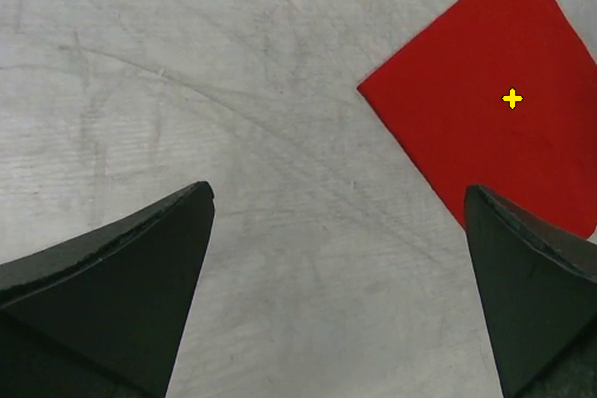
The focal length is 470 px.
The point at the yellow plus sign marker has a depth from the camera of 352 millimetres.
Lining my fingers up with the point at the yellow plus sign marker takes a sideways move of 121 millimetres right.
